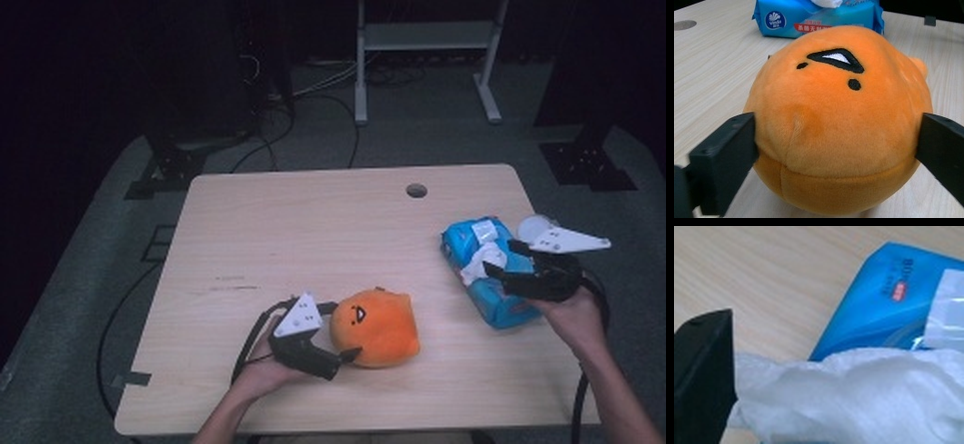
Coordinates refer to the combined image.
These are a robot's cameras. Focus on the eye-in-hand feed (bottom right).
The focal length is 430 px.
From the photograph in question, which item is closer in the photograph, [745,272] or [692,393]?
[692,393]

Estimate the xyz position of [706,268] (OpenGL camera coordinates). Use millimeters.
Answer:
(-80, 47, -298)

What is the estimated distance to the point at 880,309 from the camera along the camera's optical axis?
201 mm

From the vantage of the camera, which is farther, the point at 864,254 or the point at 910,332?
the point at 864,254

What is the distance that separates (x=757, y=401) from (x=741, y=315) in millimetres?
148

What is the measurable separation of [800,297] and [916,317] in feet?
0.36

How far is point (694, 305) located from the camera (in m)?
0.27

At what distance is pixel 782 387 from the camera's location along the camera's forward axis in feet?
0.44

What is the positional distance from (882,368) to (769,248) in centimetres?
19.3

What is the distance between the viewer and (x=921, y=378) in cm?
14.9

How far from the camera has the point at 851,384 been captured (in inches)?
5.77

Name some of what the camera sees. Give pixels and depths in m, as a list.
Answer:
- wipe (870, 413): 0.140 m

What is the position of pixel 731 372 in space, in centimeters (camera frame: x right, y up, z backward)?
(-2.0, -0.8, -9.6)

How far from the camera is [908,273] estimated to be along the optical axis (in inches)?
8.35

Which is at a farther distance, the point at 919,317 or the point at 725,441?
the point at 725,441

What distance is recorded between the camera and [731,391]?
9.6 cm

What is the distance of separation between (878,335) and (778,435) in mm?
76

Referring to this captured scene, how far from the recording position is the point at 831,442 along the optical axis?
0.14m
